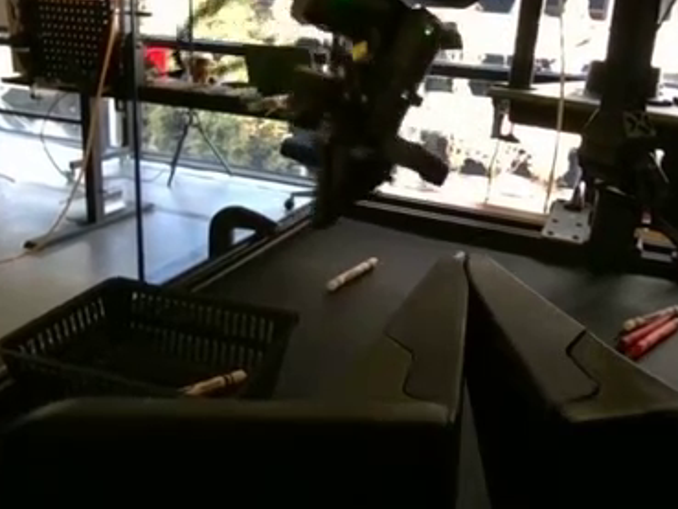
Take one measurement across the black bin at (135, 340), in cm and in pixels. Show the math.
Physical size ≈ 17.0 cm
Opposite edges: (2, 339), (287, 337)
Apparent size = √((287 - 2)² + (339 - 337)²) = 285 px
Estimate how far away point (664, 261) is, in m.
0.68
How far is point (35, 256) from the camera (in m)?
2.60
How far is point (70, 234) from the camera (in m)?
2.82
